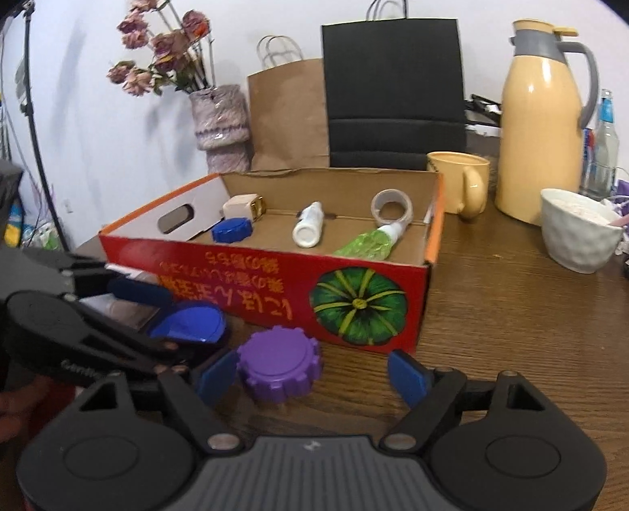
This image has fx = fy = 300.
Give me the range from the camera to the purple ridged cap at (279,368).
Close to 16.4 centimetres.
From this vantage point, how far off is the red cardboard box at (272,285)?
It's 19.2 centimetres away.
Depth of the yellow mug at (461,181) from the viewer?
The yellow mug at (461,181) sits about 36.1 centimetres away.
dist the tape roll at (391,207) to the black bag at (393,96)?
About 24.8 centimetres apart.
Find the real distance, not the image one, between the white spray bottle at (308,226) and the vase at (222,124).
I'd say 44.0 centimetres.
